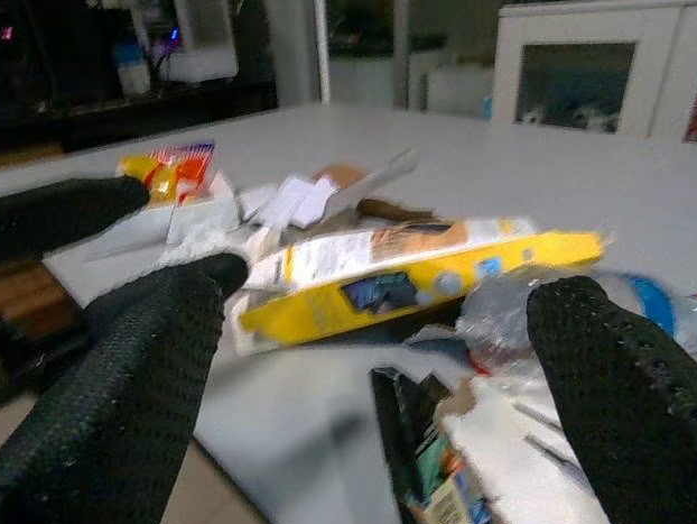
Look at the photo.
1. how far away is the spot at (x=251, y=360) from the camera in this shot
The camera is 28.0 cm from the spot at (x=251, y=360).
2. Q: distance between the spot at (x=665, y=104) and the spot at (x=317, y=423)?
I get 105.8 cm.
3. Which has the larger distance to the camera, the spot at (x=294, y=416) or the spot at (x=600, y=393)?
Probably the spot at (x=294, y=416).
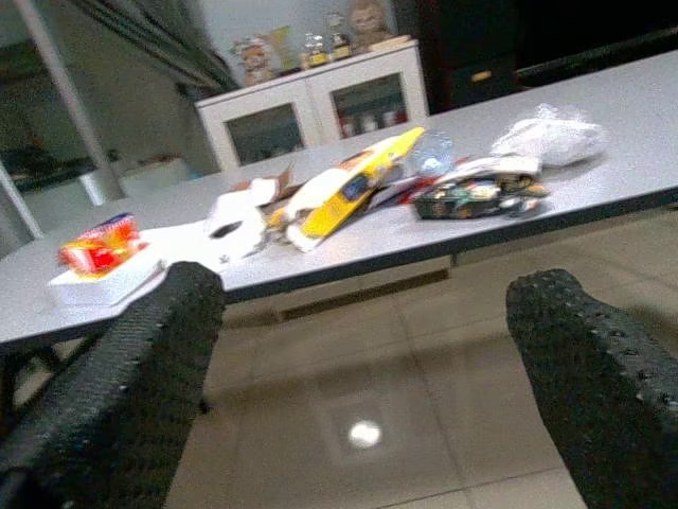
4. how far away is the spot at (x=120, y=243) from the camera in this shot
The camera is 56.8 cm from the spot at (x=120, y=243).
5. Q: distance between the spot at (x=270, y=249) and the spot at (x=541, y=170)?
I get 33.4 cm.
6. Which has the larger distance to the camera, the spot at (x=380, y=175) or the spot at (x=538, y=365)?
Probably the spot at (x=380, y=175).
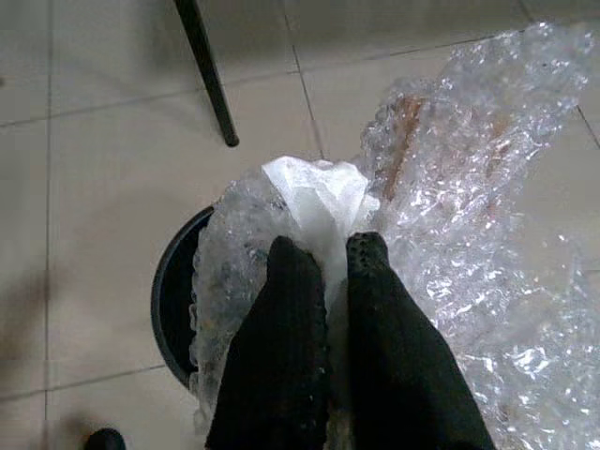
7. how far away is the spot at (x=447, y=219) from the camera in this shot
The camera is 12.0 cm from the spot at (x=447, y=219).
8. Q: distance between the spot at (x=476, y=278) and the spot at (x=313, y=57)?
I get 85.1 cm.
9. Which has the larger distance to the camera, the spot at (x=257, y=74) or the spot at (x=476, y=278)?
Probably the spot at (x=257, y=74).
